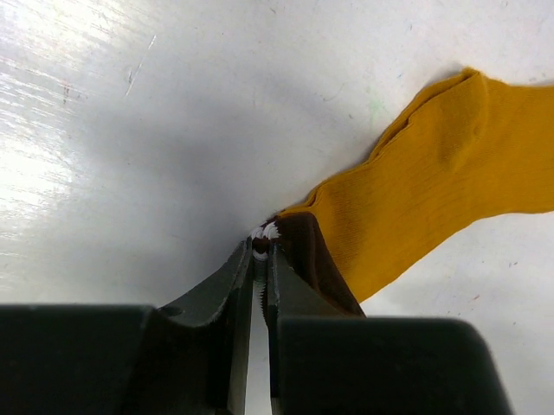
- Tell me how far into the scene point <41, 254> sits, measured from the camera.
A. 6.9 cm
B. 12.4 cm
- B.
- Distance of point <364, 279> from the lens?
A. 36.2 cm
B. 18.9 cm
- B.
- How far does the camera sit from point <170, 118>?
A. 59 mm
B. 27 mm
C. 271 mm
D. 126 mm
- D.
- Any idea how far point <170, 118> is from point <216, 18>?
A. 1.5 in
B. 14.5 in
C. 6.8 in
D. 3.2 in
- A.
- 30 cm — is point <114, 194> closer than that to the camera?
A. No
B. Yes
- B.
